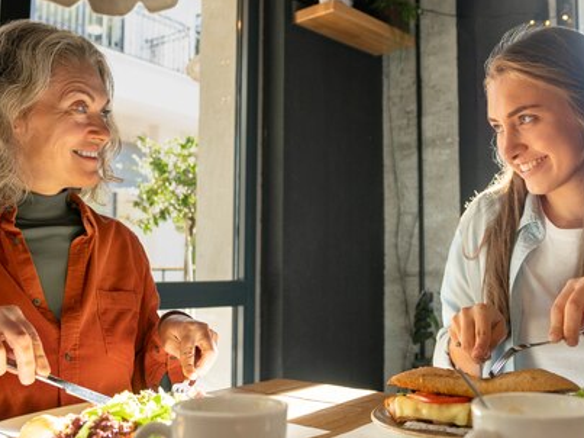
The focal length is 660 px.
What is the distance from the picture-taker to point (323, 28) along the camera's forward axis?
3107 mm

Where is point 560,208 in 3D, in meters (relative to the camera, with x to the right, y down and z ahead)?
(0.67, -0.03, 1.65)

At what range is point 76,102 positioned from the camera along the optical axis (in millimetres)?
1528

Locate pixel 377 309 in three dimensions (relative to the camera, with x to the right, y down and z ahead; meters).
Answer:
(0.44, 0.47, 3.39)

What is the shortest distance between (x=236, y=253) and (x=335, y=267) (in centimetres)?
51

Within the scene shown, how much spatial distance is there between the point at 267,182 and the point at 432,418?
2.14 m

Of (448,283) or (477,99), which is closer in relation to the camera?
(448,283)

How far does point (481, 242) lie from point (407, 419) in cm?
86

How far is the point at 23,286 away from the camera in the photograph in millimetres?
1309

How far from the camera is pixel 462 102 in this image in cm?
322

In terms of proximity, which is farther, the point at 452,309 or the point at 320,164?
the point at 320,164

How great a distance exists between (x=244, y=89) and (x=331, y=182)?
1.97ft

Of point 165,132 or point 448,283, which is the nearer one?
point 448,283

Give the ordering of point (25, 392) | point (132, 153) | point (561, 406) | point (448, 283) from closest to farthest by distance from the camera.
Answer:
point (561, 406) → point (25, 392) → point (448, 283) → point (132, 153)

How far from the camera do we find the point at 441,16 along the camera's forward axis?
332 centimetres

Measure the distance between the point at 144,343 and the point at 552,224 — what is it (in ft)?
3.40

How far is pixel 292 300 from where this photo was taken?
293 centimetres

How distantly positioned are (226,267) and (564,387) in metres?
2.10

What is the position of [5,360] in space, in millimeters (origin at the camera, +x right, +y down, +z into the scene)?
(-403, 199, 926)

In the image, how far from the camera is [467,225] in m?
1.82

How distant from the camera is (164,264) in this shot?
2.65 meters

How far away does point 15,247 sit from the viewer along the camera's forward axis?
1.35m

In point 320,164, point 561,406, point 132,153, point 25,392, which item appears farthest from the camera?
point 320,164
